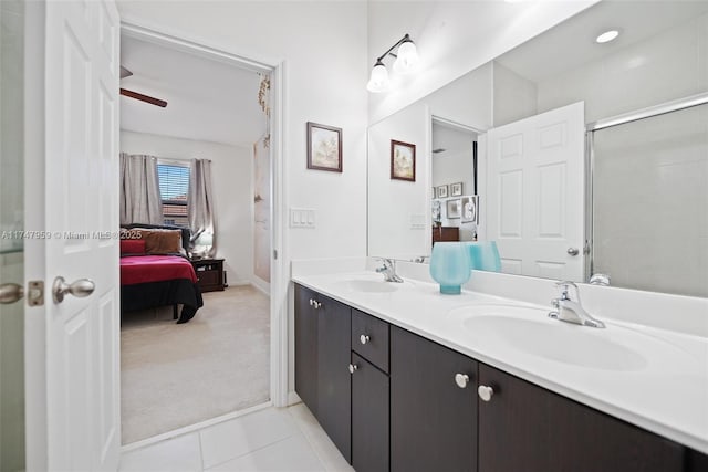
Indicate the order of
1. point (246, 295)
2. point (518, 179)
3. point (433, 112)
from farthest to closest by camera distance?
point (246, 295) → point (433, 112) → point (518, 179)

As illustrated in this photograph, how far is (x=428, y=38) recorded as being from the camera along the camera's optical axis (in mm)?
1727

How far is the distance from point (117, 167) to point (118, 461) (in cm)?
134

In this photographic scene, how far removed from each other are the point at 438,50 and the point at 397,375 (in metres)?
1.64

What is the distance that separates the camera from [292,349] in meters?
1.90

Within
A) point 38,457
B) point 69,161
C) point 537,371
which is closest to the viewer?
point 537,371

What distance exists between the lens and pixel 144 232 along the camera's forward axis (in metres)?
4.50

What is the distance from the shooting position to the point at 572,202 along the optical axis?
3.59 feet

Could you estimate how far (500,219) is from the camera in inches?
52.8

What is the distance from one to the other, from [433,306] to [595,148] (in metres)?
0.77

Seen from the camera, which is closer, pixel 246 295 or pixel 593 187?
pixel 593 187

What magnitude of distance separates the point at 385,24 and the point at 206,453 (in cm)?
266

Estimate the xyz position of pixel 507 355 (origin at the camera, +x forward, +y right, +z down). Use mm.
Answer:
(686, 343, 267)

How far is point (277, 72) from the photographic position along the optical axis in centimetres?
185

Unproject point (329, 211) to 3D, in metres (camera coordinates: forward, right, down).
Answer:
(2.03, -0.16, -0.16)

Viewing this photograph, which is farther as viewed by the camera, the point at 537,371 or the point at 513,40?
the point at 513,40

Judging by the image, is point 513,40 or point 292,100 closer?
point 513,40

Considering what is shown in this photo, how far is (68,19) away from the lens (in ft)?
2.78

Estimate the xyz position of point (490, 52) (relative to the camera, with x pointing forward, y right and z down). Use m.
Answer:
(1.39, 0.62, -0.83)

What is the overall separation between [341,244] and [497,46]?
53.4 inches

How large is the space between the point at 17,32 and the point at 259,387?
80.7 inches

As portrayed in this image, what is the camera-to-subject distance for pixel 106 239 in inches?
49.1

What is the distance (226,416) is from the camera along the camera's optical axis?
177 cm
